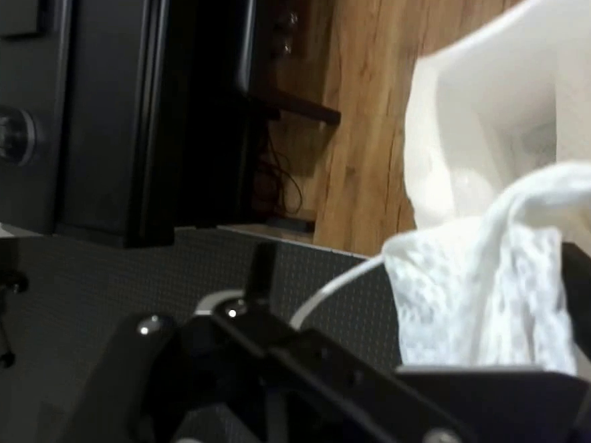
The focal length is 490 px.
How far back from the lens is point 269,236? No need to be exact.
1.7 m.
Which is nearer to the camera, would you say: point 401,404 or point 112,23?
Point 401,404.
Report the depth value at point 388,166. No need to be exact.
1.4 m.
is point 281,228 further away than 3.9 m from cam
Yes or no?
No.
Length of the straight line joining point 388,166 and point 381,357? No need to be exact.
0.6 m.
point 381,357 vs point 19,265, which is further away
Point 19,265.
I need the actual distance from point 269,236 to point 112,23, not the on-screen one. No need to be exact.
0.9 m.
